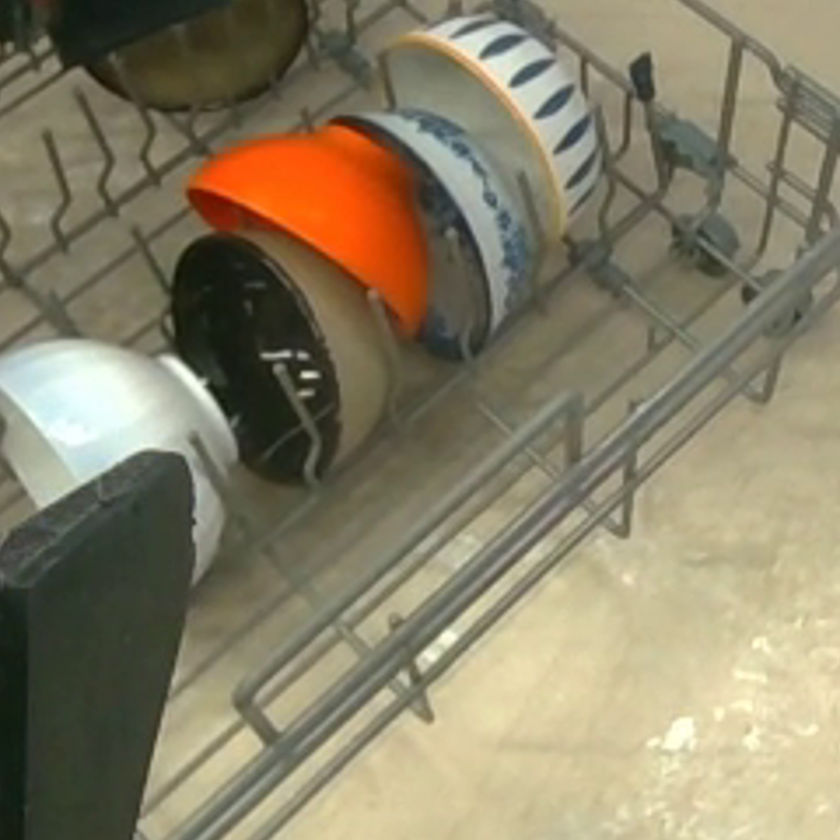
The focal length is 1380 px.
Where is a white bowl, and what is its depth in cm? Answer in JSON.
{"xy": [481, 71], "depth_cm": 55.4}
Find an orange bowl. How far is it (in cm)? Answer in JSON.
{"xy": [334, 190], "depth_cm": 54.0}
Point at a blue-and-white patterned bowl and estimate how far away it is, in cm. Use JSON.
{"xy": [481, 229], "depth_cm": 55.4}
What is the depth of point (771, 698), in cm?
56.9
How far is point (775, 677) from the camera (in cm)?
57.3
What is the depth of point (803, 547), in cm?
60.3
